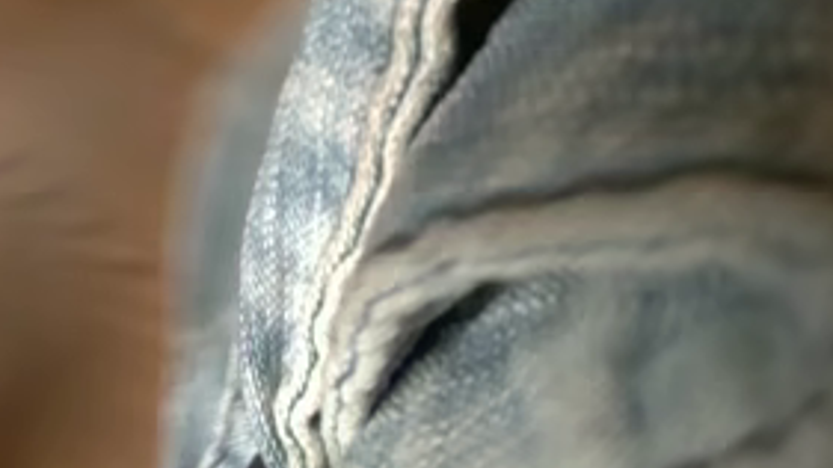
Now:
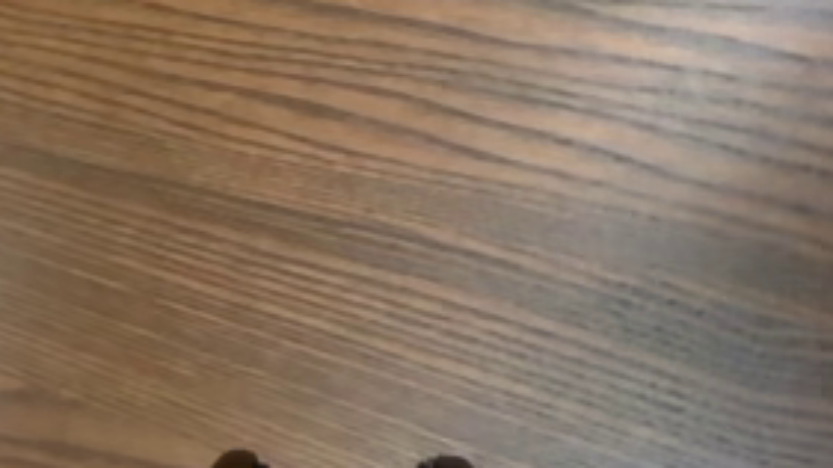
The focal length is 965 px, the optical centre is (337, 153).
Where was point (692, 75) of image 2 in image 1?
out of view
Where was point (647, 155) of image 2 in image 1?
out of view
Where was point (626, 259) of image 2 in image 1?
out of view
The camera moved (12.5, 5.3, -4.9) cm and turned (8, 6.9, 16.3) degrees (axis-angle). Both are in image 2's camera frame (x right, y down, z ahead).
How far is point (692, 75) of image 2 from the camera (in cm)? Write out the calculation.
Same point in image 1: out of view, so can't triangulate
Depth ~ 24.5 cm
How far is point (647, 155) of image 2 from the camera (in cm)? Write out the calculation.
Same point in image 1: out of view, so can't triangulate
Depth ~ 25.3 cm
